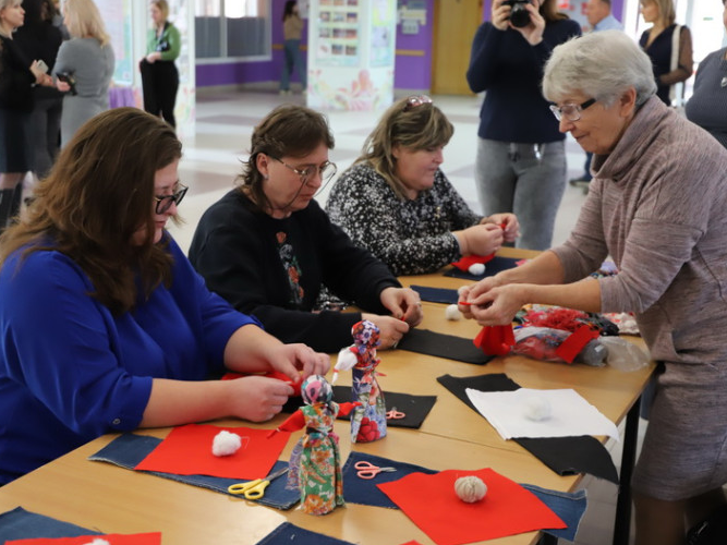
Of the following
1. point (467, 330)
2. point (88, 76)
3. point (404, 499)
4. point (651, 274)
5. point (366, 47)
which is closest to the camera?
point (404, 499)

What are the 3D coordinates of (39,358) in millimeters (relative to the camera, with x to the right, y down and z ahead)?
(-569, 150, 1488)

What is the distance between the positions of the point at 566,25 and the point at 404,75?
13535 mm

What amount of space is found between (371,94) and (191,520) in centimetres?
1281

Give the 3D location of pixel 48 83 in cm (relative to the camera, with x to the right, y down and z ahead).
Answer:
(-209, -125, 562)

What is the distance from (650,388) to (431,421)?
0.82 m

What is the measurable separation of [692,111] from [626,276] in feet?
5.93

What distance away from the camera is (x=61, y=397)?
1.51 meters

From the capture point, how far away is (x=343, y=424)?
1.73m

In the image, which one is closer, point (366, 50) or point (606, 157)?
point (606, 157)

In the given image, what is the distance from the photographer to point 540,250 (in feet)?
12.6

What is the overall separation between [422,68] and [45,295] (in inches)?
629

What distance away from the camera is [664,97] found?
21.7ft

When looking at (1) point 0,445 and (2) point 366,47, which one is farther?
(2) point 366,47

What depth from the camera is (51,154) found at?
6.51 metres

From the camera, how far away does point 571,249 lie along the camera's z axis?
2434 mm

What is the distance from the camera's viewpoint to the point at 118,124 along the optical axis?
160cm

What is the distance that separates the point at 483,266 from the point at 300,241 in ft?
2.52

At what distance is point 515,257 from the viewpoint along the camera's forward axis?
313 centimetres

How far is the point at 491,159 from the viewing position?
3864mm

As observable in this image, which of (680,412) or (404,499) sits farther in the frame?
(680,412)

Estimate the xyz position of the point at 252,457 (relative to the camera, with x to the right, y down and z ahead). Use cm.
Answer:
(-20, 34, 156)

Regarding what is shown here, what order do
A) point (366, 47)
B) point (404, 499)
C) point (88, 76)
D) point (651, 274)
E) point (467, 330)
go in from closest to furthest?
point (404, 499) → point (651, 274) → point (467, 330) → point (88, 76) → point (366, 47)
